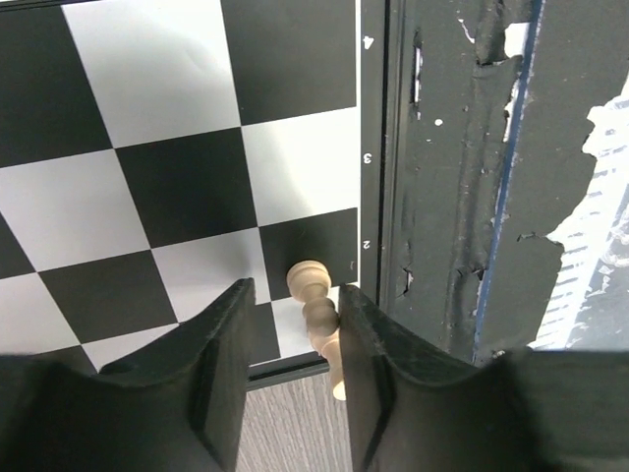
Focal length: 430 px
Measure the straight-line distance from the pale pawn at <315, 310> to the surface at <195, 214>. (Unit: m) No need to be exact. 0.05 m
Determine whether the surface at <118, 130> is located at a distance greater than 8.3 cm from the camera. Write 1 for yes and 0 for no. 1
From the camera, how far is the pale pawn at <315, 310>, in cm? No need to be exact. 14 cm
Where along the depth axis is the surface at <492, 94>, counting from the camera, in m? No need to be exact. 0.16 m
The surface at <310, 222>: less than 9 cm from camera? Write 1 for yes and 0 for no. 0
